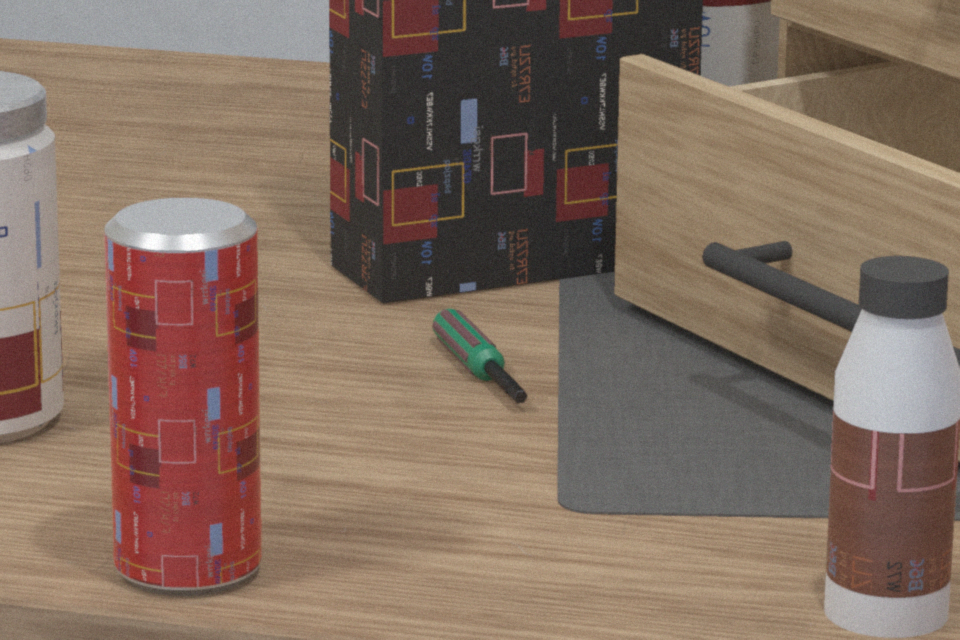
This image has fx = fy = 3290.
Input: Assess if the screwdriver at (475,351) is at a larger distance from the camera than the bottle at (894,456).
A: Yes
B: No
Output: A
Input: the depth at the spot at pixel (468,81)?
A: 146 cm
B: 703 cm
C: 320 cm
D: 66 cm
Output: A
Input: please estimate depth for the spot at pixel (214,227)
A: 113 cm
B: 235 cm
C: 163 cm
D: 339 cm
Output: A
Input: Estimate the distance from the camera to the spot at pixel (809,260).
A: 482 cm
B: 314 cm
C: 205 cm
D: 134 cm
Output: D
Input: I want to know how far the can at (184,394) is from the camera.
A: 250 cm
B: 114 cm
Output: B
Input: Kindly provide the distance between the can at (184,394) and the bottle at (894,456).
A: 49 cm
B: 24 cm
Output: B
